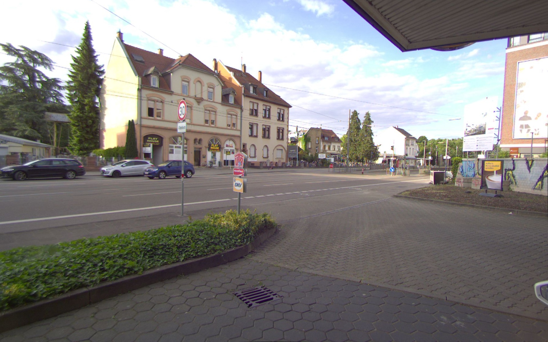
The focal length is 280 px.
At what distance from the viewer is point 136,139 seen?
3254 centimetres

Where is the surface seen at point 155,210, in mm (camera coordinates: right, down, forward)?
(-4059, 1203, 9445)

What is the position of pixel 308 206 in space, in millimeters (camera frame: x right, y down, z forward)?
(1241, 1224, 10637)

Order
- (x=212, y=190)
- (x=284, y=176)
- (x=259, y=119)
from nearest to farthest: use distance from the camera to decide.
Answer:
(x=212, y=190), (x=284, y=176), (x=259, y=119)

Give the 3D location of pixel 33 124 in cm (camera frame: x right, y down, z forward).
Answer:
(-5721, -1096, 6628)

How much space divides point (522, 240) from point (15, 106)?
7812cm

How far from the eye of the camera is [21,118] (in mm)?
57313

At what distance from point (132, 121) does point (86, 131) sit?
13.3 meters

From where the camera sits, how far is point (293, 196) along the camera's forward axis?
13717mm

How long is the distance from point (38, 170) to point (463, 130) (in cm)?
2966

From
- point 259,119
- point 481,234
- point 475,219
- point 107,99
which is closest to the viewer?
point 481,234

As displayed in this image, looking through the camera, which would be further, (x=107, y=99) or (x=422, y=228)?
(x=107, y=99)

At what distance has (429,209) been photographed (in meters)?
9.64

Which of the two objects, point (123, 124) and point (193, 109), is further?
point (193, 109)

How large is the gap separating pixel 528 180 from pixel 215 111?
35263 mm

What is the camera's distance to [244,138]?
149ft

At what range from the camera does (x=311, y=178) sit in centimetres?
2382

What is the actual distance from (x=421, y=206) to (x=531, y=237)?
14.9 feet

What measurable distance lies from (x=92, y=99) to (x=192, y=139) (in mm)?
14924

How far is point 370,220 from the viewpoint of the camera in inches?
315

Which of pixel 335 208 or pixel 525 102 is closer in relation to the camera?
pixel 335 208

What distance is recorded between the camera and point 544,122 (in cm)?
3026

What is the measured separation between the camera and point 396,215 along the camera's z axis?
28.5ft
